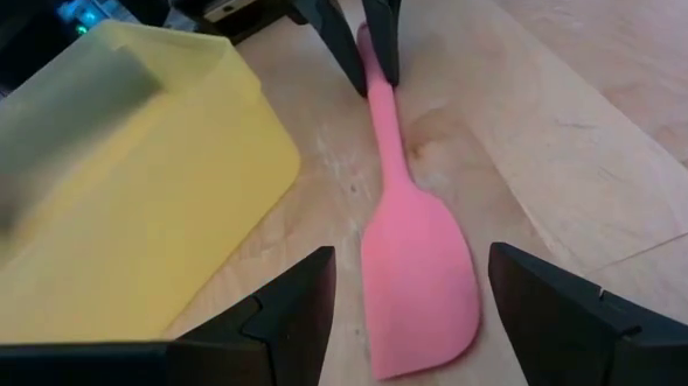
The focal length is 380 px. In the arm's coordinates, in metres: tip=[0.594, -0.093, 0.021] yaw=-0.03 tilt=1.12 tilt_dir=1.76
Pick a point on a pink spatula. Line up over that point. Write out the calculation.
Pink spatula: pixel (422, 302)
Going straight down, the gripper lands at: (422, 275)
Gap right in the image ≈ -0.001 m
Gap up in the image ≈ -0.008 m
Image right, in the arm's axes = (cos(yaw), sin(yaw)) = (cos(-0.03), sin(-0.03)) = (1.000, -0.030)
Image up, in the arm's axes = (-sin(yaw), cos(yaw)) = (0.030, 1.000)
Move = gap right × image right + gap up × image up = -0.001 × (1.000, -0.030) + (-0.008) × (0.030, 1.000) = (-0.001, -0.008) m
New position = tip + move = (0.594, -0.093) + (-0.001, -0.008) = (0.593, -0.101) m
Distance to move = √((-0.001)² + (-0.008)²) = 0.008 m
Lined up already (within 0.02 m)? 0.008 < 0.02, so yes
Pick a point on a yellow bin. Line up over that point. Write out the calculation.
Yellow bin: pixel (150, 156)
Going straight down, the gripper lands at: (422, 275)
Gap right in the image ≈ -0.079 m
Gap up in the image ≈ 0.038 m
Image right, in the arm's axes = (cos(yaw), sin(yaw)) = (cos(-0.03), sin(-0.03)) = (1.000, -0.030)
Image up, in the arm's axes = (-sin(yaw), cos(yaw)) = (0.030, 1.000)
Move = gap right × image right + gap up × image up = -0.079 × (1.000, -0.030) + 0.038 × (0.030, 1.000) = (-0.078, 0.040) m
New position = tip + move = (0.594, -0.093) + (-0.078, 0.040) = (0.516, -0.053) m
Distance to move = √((-0.078)² + 0.040²) = 0.088 m
Lined up already (within 0.02 m)? 0.088 ≥ 0.02, so no
